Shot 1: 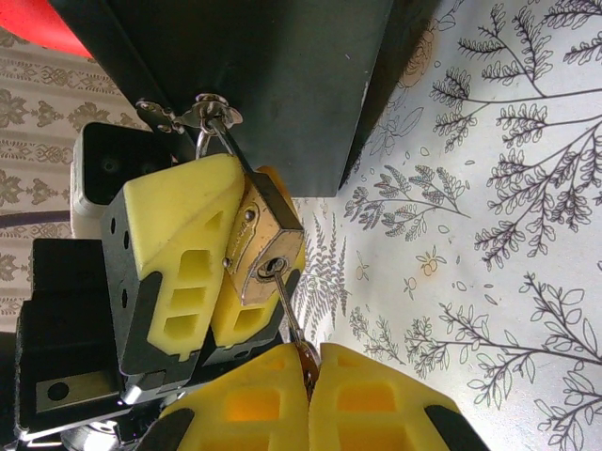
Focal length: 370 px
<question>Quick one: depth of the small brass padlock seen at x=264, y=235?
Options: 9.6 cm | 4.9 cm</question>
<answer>9.6 cm</answer>
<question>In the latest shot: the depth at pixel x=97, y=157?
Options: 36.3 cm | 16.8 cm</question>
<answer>16.8 cm</answer>
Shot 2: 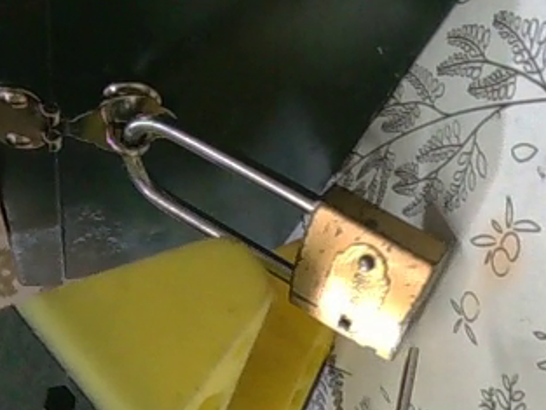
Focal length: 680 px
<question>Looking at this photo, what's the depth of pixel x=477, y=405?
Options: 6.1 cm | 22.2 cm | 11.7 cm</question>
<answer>11.7 cm</answer>
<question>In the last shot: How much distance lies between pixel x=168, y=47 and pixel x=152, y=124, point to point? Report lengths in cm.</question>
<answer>1.8 cm</answer>
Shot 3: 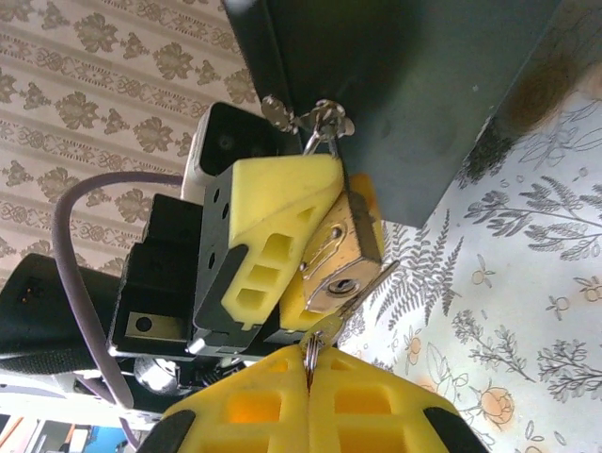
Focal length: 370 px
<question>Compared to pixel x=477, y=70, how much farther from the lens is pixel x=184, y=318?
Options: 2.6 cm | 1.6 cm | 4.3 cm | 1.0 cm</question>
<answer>4.3 cm</answer>
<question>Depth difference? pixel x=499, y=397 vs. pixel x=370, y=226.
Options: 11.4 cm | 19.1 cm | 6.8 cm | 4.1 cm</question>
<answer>6.8 cm</answer>
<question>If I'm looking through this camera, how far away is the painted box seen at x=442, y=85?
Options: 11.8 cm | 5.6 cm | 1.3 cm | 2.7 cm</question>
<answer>11.8 cm</answer>
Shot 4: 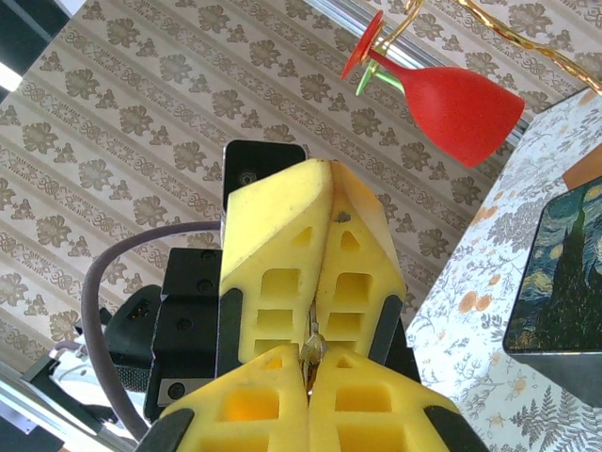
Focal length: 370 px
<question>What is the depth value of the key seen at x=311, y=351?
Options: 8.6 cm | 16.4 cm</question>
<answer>8.6 cm</answer>
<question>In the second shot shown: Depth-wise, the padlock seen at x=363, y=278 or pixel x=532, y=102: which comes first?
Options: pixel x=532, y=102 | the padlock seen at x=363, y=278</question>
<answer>pixel x=532, y=102</answer>
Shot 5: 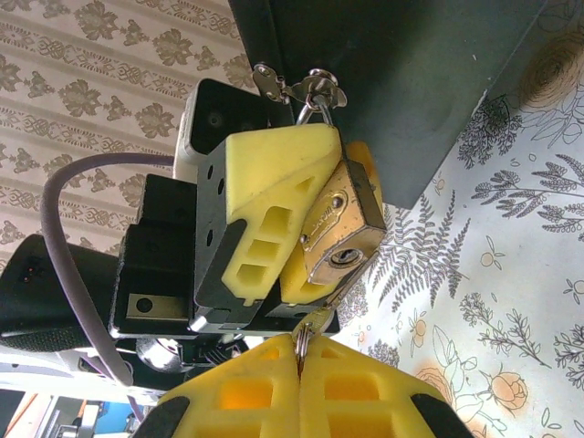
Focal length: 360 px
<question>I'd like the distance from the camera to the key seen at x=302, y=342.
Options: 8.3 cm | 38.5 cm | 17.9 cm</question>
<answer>8.3 cm</answer>
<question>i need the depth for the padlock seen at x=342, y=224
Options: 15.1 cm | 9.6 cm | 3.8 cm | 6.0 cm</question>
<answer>9.6 cm</answer>
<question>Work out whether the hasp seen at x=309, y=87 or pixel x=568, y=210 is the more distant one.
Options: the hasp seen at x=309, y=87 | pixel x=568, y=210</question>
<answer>pixel x=568, y=210</answer>
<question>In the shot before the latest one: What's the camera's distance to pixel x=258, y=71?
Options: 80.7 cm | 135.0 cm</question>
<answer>80.7 cm</answer>
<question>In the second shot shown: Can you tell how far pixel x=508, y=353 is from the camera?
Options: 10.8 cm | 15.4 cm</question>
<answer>10.8 cm</answer>
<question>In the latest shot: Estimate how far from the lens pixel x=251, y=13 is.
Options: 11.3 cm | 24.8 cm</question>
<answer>11.3 cm</answer>
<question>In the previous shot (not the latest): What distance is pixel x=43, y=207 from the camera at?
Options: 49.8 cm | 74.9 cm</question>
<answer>74.9 cm</answer>
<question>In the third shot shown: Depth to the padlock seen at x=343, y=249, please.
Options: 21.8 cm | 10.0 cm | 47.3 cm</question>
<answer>10.0 cm</answer>
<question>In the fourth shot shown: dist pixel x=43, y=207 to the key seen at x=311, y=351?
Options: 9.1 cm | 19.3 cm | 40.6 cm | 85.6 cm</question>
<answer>85.6 cm</answer>
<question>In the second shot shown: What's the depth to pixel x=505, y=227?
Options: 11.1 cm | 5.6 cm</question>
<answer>11.1 cm</answer>
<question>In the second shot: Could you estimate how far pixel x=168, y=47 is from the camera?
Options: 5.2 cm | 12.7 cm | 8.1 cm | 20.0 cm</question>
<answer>12.7 cm</answer>
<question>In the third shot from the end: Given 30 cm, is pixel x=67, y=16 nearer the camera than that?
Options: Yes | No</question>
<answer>No</answer>
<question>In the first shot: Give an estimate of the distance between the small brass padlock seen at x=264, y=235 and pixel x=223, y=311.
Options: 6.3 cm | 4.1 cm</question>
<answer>4.1 cm</answer>
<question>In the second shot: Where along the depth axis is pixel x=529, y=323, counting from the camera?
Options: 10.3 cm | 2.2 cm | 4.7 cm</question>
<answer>10.3 cm</answer>
